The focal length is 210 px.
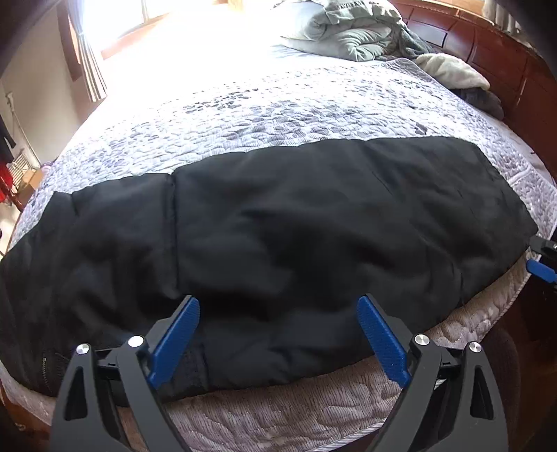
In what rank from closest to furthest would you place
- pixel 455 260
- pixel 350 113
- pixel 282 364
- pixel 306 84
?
pixel 282 364, pixel 455 260, pixel 350 113, pixel 306 84

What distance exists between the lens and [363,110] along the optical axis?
309 mm

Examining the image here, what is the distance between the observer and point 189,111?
38.7cm

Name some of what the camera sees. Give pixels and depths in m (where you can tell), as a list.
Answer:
- dark wood headboard [504,58]
- quilted bed [278,115]: 0.312 m
- cream blanket [452,70]
- bundled grey-green comforter [352,31]

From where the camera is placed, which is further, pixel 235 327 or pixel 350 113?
pixel 350 113

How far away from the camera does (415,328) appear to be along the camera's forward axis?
12.4 cm

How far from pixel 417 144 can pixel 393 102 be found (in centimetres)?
23.8

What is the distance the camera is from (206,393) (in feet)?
0.36

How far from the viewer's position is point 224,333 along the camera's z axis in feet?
0.43

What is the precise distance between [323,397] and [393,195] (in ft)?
0.57

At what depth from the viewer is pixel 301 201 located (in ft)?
0.54

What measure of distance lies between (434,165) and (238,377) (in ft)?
0.91

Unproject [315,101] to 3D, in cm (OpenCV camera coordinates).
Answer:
(7.1, -25.9, 34.4)

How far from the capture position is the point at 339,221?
15.2cm

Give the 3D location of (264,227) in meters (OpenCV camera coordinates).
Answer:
(-0.010, -0.007, 0.155)

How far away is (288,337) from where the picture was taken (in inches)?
5.02

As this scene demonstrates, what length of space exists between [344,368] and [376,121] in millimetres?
346

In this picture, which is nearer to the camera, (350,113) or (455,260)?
(455,260)
